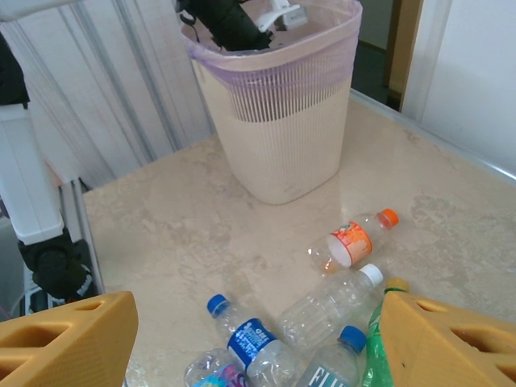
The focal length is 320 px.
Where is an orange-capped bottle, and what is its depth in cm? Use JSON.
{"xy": [341, 249], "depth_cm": 47.1}
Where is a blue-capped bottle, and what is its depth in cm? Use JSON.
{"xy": [271, 364], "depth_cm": 37.2}
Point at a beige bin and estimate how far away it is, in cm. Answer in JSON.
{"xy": [276, 101], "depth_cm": 44.7}
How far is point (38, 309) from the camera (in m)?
0.536
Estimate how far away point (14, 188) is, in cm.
39.8
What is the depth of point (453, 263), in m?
0.480
